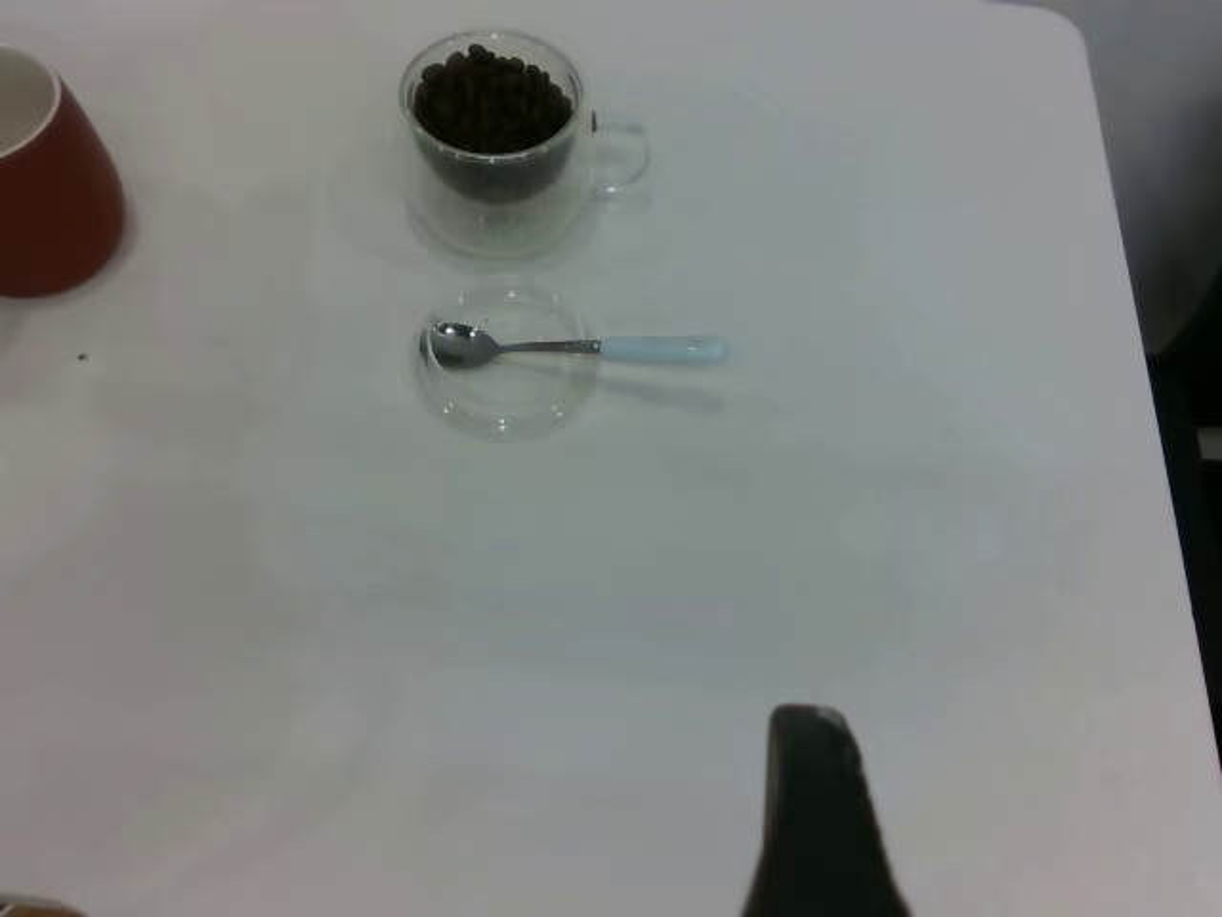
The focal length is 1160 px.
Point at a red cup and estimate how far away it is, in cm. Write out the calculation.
Pixel: (62, 191)
Opposite edges: (63, 81), (63, 291)
Apparent size = 291 - 81 = 210 px
Actual size ~ 10.0 cm
Distance from the camera = focal length * actual size / apparent size = 1160 * 10.0 / 210 = 55.2 cm
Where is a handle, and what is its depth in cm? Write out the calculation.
Pixel: (669, 352)
Opposite edges: (600, 350), (728, 350)
Apparent size = 728 - 600 = 128 px
Actual size ~ 6.2 cm
Distance from the camera = focal length * actual size / apparent size = 1160 * 6.2 / 128 = 56.2 cm
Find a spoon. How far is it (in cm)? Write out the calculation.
Pixel: (461, 344)
Opposite edges: (432, 345), (726, 345)
Apparent size = 726 - 432 = 294 px
Actual size ~ 14.1 cm
Distance from the camera = focal length * actual size / apparent size = 1160 * 14.1 / 294 = 55.6 cm
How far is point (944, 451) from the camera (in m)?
0.544
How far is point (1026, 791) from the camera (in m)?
0.467
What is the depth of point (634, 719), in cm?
47.4
